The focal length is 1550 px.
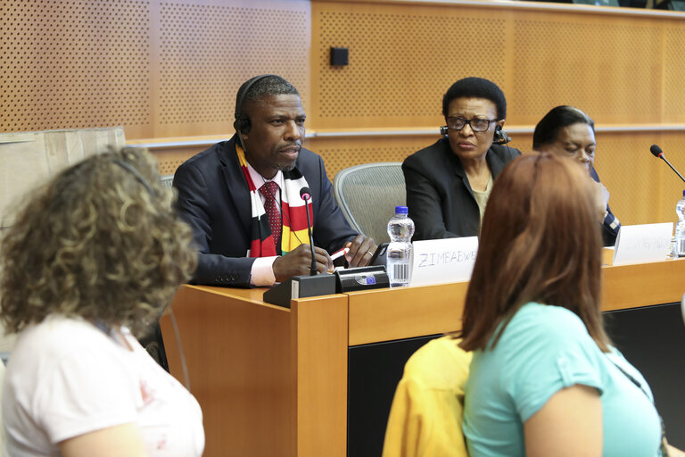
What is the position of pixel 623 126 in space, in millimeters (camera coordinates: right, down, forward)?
(1862, -678, 10312)

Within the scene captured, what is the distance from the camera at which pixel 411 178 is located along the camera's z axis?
560cm

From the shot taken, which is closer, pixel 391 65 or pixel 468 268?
pixel 468 268

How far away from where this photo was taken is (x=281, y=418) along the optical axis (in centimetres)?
356

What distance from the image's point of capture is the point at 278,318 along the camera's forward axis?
3.56 m

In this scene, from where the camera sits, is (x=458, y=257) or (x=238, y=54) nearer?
(x=458, y=257)

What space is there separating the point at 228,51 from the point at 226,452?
13.5ft

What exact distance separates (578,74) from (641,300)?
5811 mm

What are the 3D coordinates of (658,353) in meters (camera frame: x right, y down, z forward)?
(0.91, 0.36, 4.46)

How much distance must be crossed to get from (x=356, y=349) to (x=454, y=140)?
201cm

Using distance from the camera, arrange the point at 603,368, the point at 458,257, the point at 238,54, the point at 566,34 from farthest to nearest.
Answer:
the point at 566,34 > the point at 238,54 > the point at 458,257 > the point at 603,368

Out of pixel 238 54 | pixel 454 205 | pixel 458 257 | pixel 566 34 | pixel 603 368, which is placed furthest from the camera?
pixel 566 34

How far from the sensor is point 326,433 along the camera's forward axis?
354 centimetres

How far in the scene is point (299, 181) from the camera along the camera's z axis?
5074 millimetres

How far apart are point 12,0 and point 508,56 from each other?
158 inches

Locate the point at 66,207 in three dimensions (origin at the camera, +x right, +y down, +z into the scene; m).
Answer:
(-0.35, -0.03, 1.95)

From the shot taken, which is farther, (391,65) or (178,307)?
(391,65)

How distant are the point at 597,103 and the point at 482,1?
1.37 m

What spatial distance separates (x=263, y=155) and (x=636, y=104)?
6135 mm

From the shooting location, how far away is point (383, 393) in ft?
12.3

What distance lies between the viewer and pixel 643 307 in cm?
444

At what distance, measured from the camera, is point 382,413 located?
3.76 metres

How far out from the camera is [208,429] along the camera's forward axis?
4164 mm
